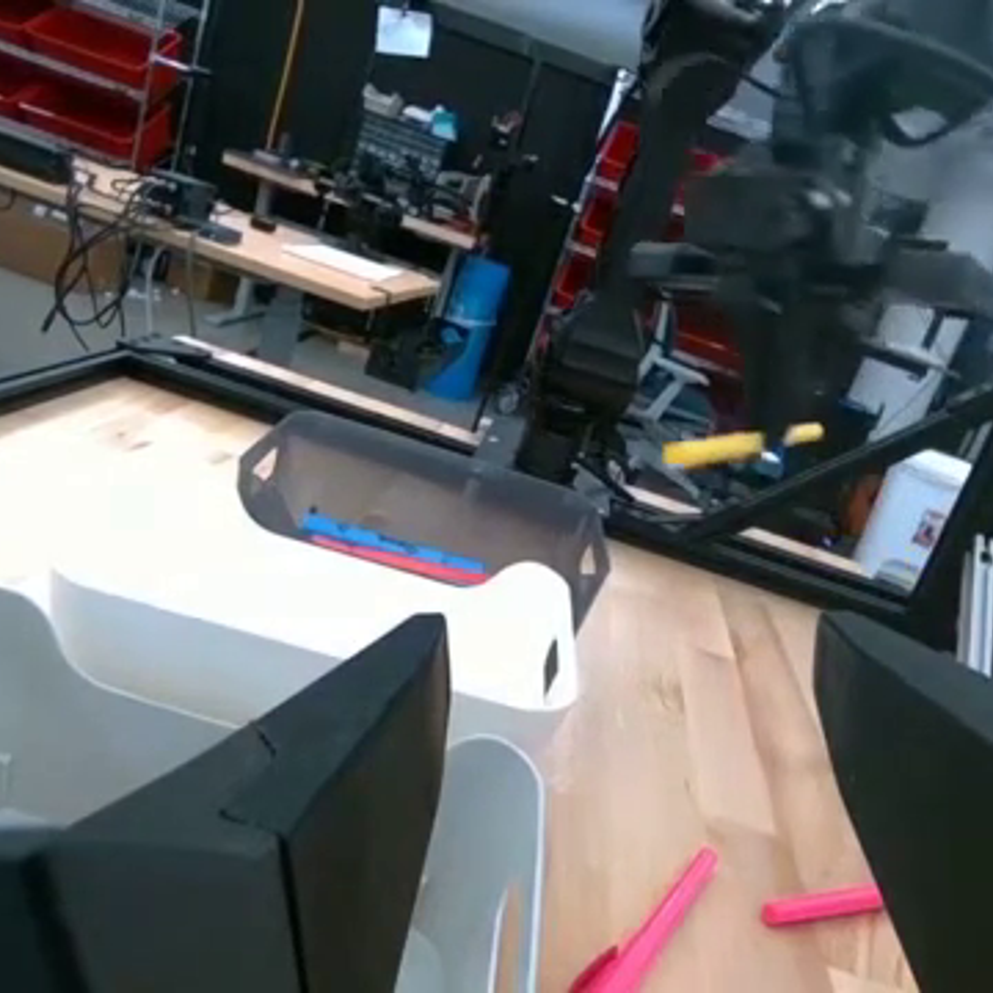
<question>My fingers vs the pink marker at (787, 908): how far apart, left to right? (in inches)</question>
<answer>3 inches to the right</answer>
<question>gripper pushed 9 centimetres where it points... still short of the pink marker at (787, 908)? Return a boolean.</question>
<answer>true</answer>
